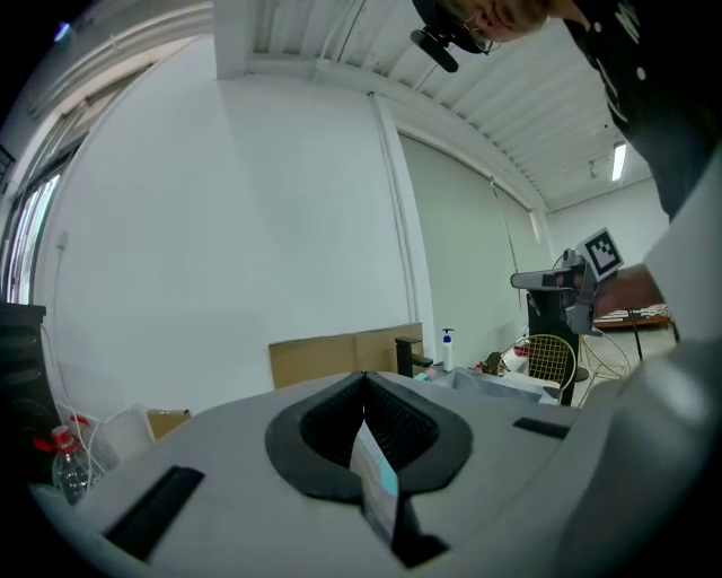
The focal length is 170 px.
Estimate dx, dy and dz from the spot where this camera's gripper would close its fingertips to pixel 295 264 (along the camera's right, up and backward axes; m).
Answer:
(-0.254, 0.134, -0.488)

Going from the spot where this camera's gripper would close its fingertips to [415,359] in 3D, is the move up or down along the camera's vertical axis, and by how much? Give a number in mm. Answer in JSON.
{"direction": "down", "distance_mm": 188}

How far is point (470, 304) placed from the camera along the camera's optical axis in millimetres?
1185

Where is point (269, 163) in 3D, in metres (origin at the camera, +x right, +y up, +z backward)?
(-0.409, 0.544, -0.598)

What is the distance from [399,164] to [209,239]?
1.013m

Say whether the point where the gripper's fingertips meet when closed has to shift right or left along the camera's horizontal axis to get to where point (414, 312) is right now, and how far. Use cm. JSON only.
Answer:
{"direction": "right", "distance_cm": 23.1}

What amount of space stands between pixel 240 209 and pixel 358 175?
21.97 inches

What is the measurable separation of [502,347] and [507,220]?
65.35 inches

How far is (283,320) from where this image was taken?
55.7 centimetres

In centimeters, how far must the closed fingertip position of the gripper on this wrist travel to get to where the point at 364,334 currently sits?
54.2

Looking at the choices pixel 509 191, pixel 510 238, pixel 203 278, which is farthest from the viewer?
pixel 509 191

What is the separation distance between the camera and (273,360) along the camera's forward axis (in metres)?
0.517

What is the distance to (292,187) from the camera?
62.8cm

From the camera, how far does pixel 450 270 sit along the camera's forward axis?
3.717 ft

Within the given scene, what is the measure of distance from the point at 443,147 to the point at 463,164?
1.222ft

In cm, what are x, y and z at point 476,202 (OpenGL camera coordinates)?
(120.4, 88.9, -149.8)

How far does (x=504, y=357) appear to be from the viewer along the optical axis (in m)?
1.375

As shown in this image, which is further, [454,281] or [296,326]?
[454,281]

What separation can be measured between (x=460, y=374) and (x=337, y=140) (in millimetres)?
1255

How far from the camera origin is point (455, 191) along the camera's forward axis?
135.3cm

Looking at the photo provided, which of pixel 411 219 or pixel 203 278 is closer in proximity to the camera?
pixel 203 278

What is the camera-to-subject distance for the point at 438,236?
1133mm

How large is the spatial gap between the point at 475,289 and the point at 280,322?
4.554ft

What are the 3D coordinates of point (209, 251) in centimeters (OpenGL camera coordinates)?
(-54.6, 12.7, -48.3)

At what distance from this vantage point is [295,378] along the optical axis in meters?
0.528

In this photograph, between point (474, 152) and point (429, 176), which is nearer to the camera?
point (429, 176)

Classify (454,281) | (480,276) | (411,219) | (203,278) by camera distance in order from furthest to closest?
(480,276) > (454,281) > (411,219) > (203,278)
